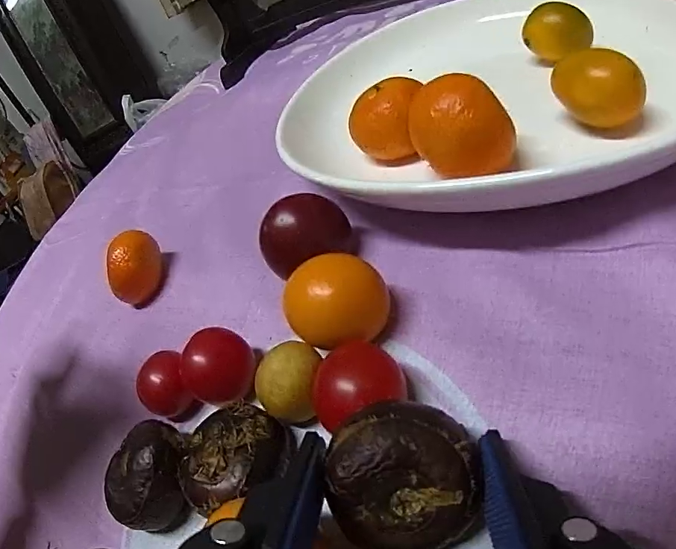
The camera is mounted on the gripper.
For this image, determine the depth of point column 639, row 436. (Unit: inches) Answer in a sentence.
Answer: The camera is 3.8 inches from point column 639, row 436.
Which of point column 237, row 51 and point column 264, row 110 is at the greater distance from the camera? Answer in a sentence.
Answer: Point column 237, row 51 is deeper.
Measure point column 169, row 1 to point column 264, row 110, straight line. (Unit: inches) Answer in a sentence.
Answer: It comes to 39.7 inches.
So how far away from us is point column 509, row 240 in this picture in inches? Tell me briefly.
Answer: Maybe 6.5 inches.
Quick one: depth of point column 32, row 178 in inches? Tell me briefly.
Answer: About 65.9 inches from the camera.
